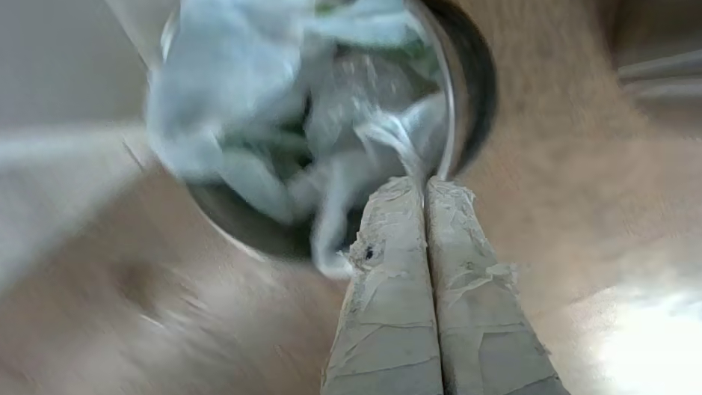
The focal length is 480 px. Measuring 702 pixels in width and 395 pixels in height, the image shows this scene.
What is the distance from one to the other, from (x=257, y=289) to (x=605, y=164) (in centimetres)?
48.2

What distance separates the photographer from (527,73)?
1.736 ft

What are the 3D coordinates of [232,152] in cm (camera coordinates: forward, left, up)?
(35.2, 8.4, 3.2)

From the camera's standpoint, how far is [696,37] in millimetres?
321

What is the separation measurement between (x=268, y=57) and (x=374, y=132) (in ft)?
0.287

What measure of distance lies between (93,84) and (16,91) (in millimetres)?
98

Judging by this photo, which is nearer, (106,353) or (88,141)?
(88,141)

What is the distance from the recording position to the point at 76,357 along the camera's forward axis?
841 mm

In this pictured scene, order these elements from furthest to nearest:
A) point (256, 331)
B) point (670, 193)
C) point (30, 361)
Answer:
point (30, 361), point (256, 331), point (670, 193)

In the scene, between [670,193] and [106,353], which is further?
[106,353]

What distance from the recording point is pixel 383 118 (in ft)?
1.042

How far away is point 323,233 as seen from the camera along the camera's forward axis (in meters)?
0.319

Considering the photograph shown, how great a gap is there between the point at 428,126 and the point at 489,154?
274mm

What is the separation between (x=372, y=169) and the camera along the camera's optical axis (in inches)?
13.33

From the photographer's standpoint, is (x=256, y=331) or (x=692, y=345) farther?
(x=256, y=331)

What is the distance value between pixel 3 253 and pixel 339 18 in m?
0.796

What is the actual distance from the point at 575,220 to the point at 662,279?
0.120 meters

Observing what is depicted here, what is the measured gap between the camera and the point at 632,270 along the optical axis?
0.536 meters

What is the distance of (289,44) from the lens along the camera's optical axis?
1.108 feet

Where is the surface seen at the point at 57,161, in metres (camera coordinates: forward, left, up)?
(0.757, 0.444, 0.053)

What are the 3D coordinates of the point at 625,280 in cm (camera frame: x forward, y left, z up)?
(54.0, -32.0, -9.6)

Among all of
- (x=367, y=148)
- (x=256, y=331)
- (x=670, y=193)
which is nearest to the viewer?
(x=367, y=148)

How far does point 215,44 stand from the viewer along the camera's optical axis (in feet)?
1.047
